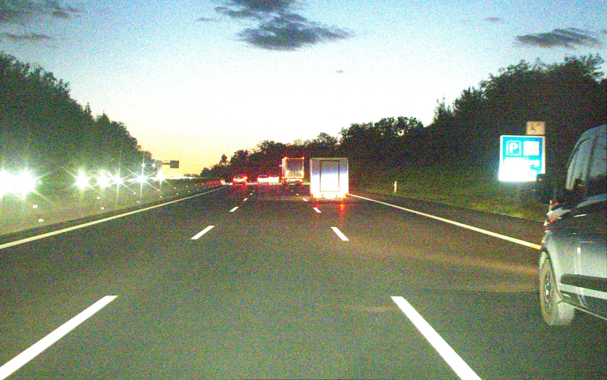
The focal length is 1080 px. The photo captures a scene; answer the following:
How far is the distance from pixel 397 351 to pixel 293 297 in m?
4.04

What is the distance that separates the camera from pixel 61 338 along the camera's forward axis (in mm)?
9846

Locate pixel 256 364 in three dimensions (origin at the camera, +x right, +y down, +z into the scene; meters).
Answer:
(-0.37, 1.43, 8.73)

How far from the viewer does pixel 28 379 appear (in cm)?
792

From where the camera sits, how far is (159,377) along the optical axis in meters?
8.08

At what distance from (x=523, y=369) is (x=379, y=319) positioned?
9.44 ft

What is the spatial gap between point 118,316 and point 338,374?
386 cm

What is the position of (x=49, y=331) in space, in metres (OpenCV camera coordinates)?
(-2.40, 1.37, 10.32)

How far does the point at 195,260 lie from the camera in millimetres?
18517

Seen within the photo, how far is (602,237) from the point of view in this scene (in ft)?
30.5

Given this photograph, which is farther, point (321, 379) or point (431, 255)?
point (431, 255)

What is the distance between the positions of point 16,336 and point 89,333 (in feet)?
2.20

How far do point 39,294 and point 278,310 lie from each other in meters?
3.44

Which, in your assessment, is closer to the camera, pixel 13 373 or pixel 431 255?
pixel 13 373

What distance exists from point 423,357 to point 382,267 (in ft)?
28.1

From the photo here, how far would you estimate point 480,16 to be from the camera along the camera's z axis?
48556 millimetres

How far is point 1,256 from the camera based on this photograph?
18.9m

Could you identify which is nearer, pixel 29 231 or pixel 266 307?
pixel 266 307

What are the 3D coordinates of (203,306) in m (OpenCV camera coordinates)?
(-1.11, 1.35, 12.26)

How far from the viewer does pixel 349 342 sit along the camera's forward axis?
9926mm

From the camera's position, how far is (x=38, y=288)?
1408cm

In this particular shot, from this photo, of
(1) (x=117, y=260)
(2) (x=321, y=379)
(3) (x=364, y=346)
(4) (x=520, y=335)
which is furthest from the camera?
(1) (x=117, y=260)

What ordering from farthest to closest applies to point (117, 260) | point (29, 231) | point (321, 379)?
point (29, 231) → point (117, 260) → point (321, 379)
